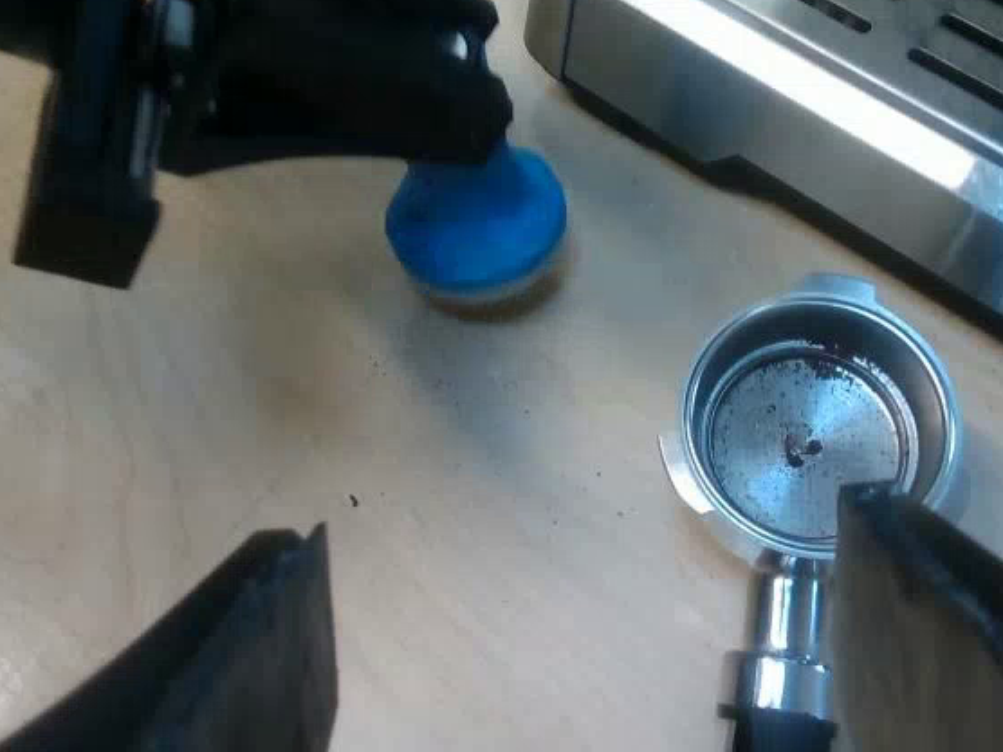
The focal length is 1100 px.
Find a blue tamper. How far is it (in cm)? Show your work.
Pixel: (477, 229)
Endpoints: (393, 250), (566, 205)
Apparent size = sqrt((566 - 393)^2 + (250 - 205)^2) = 179 px
Physical size: about 5.0 cm
Distance from the camera = focal length * physical size / apparent size = 1100 * 5.0 / 179 = 30.7 cm
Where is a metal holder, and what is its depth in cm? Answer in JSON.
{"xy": [818, 428], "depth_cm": 25.5}
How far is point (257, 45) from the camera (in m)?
0.210
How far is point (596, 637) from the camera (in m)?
0.280
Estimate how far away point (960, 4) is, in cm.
29.9
